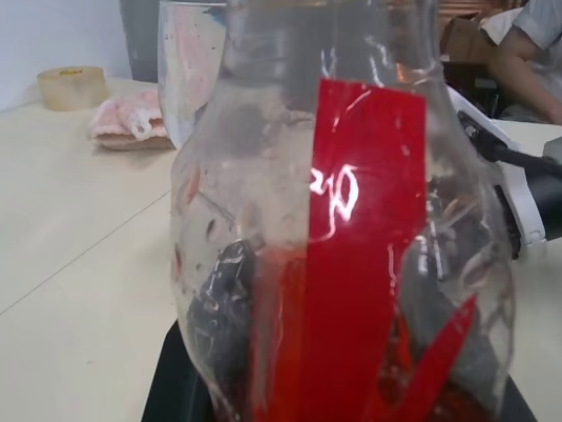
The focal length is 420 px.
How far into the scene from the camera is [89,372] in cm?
22.2

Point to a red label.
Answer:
[354,273]

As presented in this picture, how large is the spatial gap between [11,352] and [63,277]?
0.065 meters

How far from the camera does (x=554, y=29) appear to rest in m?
0.899

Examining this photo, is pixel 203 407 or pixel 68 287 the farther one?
pixel 68 287

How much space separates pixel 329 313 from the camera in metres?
0.062

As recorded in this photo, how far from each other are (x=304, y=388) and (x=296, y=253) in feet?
0.068

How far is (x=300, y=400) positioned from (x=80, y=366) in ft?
0.674

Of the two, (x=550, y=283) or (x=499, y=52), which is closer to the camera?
(x=550, y=283)

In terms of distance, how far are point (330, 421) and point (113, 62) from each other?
0.849 metres

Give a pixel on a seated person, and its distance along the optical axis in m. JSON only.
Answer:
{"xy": [559, 41], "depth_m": 0.906}

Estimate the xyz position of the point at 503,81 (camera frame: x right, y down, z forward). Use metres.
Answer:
(0.519, -0.303, 0.962)

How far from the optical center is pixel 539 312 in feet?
0.830

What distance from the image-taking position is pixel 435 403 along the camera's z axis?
0.214ft

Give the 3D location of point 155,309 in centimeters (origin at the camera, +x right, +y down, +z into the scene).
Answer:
(-8.0, 6.3, 26.2)

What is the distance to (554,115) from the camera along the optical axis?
912 millimetres

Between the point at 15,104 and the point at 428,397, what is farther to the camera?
the point at 15,104

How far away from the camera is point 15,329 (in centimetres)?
24.6

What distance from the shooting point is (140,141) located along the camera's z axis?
0.456 meters
